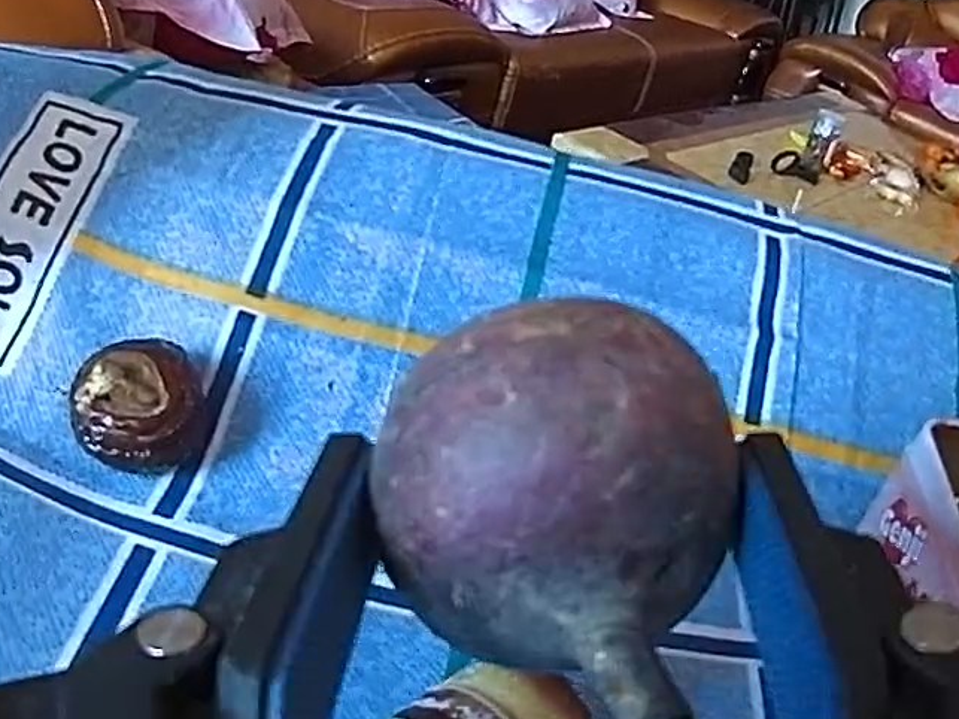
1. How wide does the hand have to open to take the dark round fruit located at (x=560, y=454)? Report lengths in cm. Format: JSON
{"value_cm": 4.3}
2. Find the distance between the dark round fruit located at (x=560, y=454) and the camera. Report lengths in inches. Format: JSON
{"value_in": 3.7}
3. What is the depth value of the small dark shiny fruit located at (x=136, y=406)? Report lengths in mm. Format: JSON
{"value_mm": 207}
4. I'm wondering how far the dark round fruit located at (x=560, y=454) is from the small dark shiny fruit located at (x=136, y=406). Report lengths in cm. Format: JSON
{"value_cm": 15.5}
